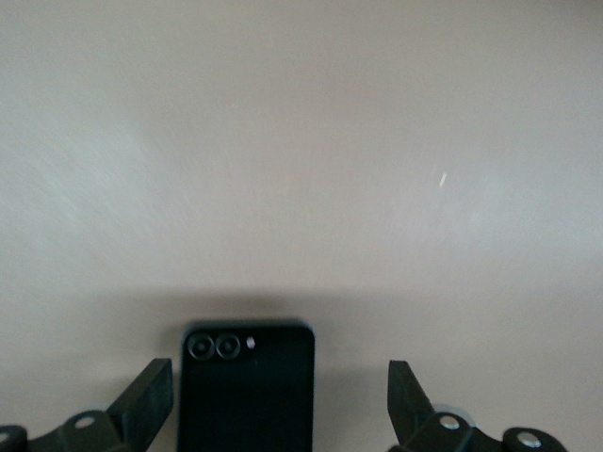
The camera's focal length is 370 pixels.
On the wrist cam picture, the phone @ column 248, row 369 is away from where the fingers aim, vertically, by 0.007 meters down.
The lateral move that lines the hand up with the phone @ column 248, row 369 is 0.017 meters left.
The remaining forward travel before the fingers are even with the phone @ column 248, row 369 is 0.014 meters.
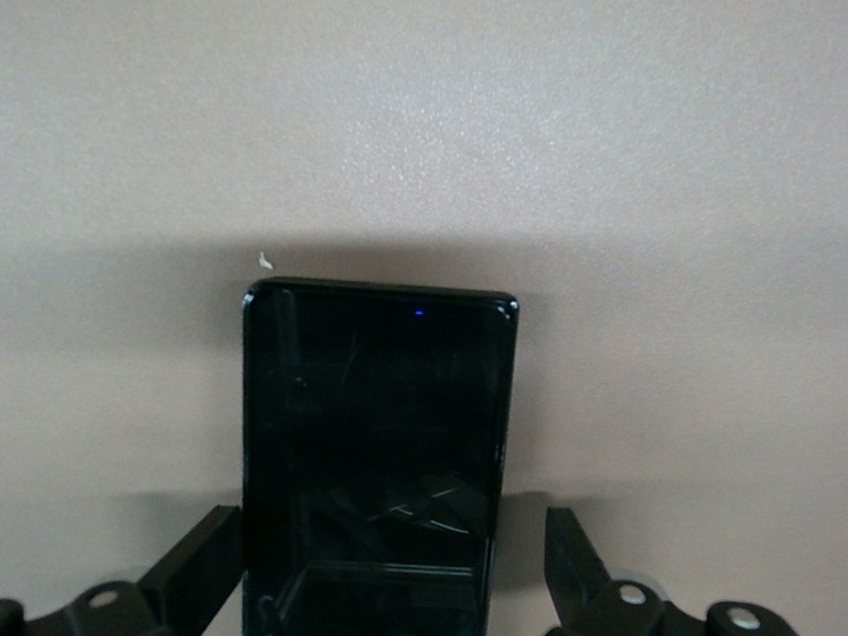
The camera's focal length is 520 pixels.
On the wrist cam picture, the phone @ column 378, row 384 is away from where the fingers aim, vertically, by 0.049 meters up.
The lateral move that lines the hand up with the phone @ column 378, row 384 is 0.002 meters left.
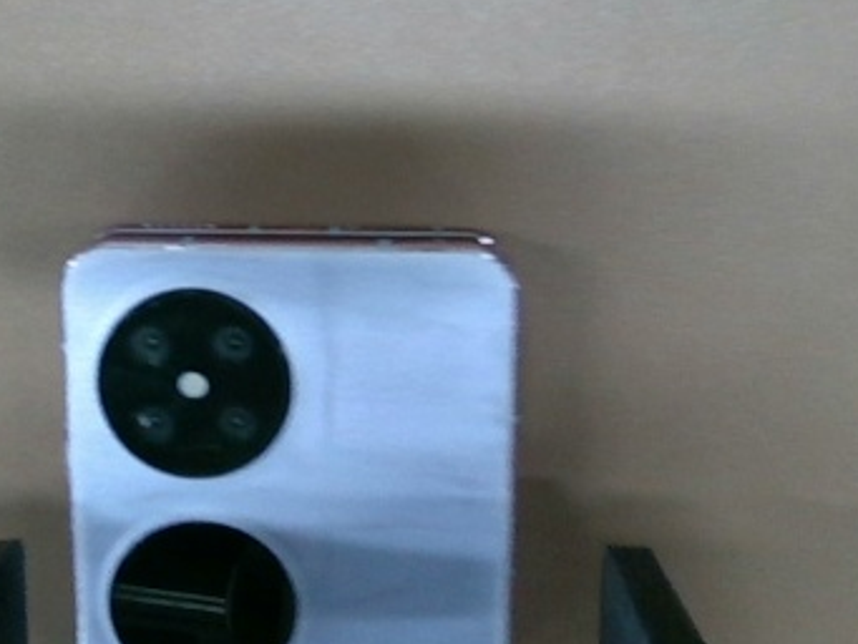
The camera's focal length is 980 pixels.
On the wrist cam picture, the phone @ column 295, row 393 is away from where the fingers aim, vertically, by 0.032 meters up.
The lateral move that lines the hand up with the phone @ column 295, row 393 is 0.003 meters left.
